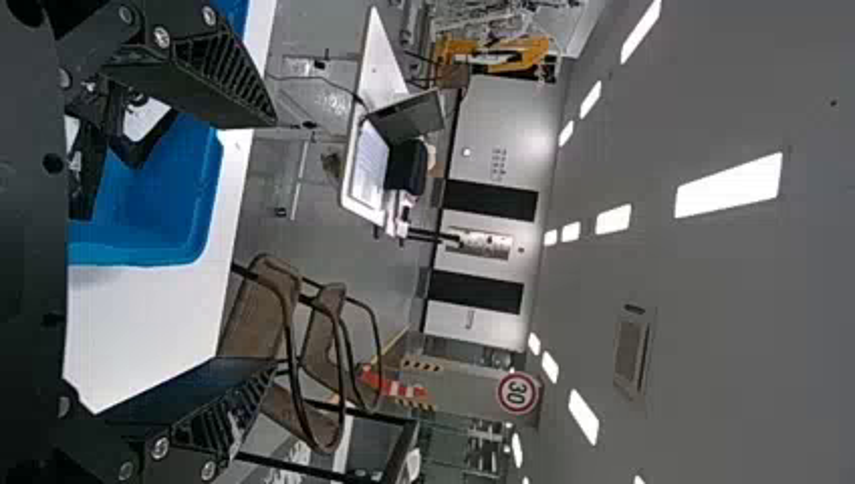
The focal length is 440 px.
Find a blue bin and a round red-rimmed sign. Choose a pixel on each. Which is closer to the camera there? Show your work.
Blue bin: pixel (146, 228), depth ≈ 40.8 cm
Round red-rimmed sign: pixel (517, 394), depth ≈ 483.0 cm
Comparison: 40.8 < 483.0
Answer: blue bin
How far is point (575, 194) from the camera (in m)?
7.574
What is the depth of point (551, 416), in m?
6.877
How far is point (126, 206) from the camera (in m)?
0.409
